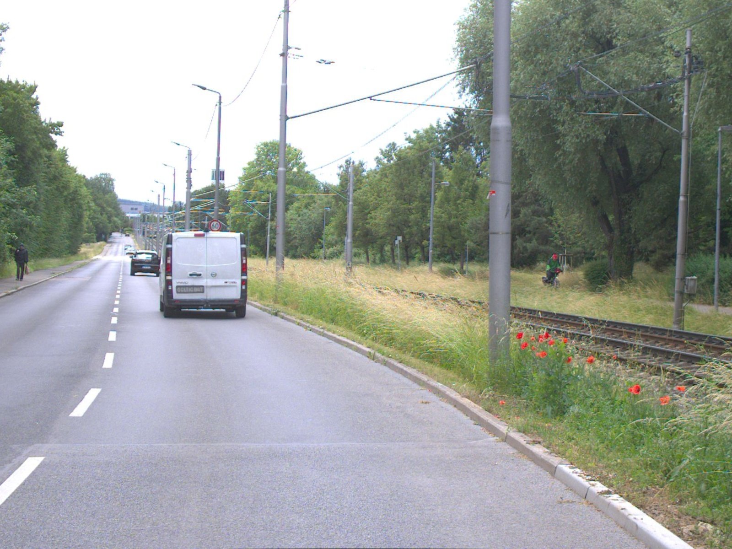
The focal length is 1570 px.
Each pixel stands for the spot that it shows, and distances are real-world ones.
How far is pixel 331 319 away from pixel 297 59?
13786 mm

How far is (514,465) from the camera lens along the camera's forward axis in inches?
444

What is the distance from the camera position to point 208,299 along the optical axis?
112 ft

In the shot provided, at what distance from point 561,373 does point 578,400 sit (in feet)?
0.91

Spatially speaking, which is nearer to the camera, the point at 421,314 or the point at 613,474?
the point at 613,474

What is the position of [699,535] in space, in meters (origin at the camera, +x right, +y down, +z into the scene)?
(1.71, 1.33, 8.06)

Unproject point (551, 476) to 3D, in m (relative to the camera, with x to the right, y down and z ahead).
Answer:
(1.26, 1.36, 10.65)

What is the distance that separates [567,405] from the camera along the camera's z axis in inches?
536

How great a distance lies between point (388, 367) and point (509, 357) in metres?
3.99

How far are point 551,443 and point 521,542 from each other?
3.76 metres

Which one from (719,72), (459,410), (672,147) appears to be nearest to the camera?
(459,410)

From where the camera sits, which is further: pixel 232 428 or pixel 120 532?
pixel 232 428

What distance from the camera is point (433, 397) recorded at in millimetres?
16470

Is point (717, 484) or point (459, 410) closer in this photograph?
point (717, 484)

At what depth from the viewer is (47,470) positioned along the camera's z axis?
1103 cm

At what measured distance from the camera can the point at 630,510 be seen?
8.87 m

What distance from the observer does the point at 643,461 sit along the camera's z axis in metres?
10.4

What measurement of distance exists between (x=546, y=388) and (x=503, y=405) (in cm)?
67

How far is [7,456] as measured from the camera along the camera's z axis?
38.6 ft

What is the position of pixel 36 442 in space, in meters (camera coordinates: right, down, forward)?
(-2.64, 1.34, 12.53)

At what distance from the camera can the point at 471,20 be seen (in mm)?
75777

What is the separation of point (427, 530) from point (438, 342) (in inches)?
488

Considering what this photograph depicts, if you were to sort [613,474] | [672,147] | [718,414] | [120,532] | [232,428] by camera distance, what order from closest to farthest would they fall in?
1. [120,532]
2. [718,414]
3. [613,474]
4. [232,428]
5. [672,147]
